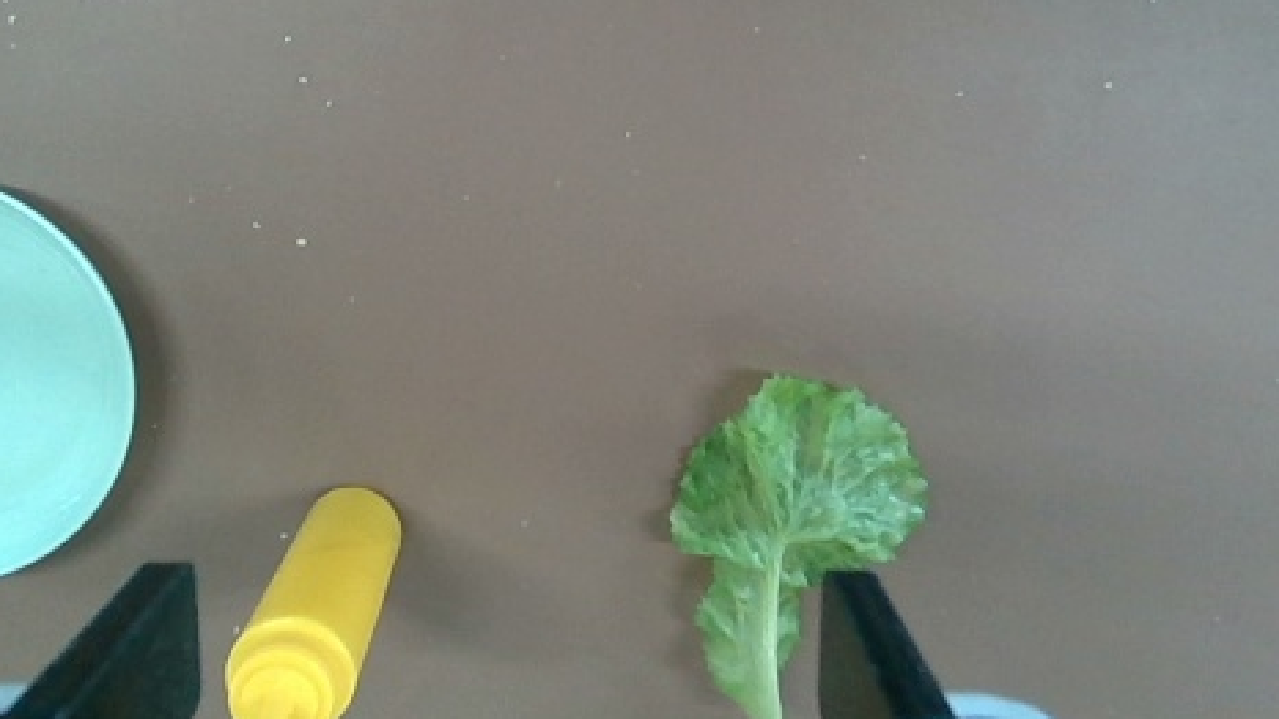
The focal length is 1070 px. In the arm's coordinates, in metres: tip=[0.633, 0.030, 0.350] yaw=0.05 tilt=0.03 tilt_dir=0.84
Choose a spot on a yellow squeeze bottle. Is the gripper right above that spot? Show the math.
Yellow squeeze bottle: pixel (297, 654)
Going straight down, the gripper lands at: (546, 261)
Offset right in the image ≈ -0.091 m
Offset up in the image ≈ -0.122 m
Image right, in the arm's axes = (cos(yaw), sin(yaw)) = (cos(0.05), sin(0.05)) = (0.999, 0.050)
Image up, in the arm's axes = (-sin(yaw), cos(yaw)) = (-0.050, 0.999)
Move = offset right · image right + offset up · image up = -0.091 · (0.999, 0.050) + (-0.122) · (-0.050, 0.999) = (-0.085, -0.126) m
New position = tip + move = (0.633, 0.030) + (-0.085, -0.126) = (0.548, -0.096) m
Distance to move = √((-0.085)² + (-0.126)²) = 0.152 m
Lined up (within 0.02 m)? 0.152 ≥ 0.02, so no
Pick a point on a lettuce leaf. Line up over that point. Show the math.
Lettuce leaf: pixel (805, 489)
Going straight down, the gripper lands at: (546, 261)
Offset right in the image ≈ 0.123 m
Offset up in the image ≈ -0.112 m
Image right, in the arm's axes = (cos(yaw), sin(yaw)) = (cos(0.05), sin(0.05)) = (0.999, 0.050)
Image up, in the arm's axes = (-sin(yaw), cos(yaw)) = (-0.050, 0.999)
Move = offset right · image right + offset up · image up = 0.123 · (0.999, 0.050) + (-0.112) · (-0.050, 0.999) = (0.128, -0.106) m
New position = tip + move = (0.633, 0.030) + (0.128, -0.106) = (0.761, -0.076) m
Distance to move = √(0.128² + (-0.106)²) = 0.166 m
Lined up before the move (within 0.02 m)? 0.166 ≥ 0.02, so no
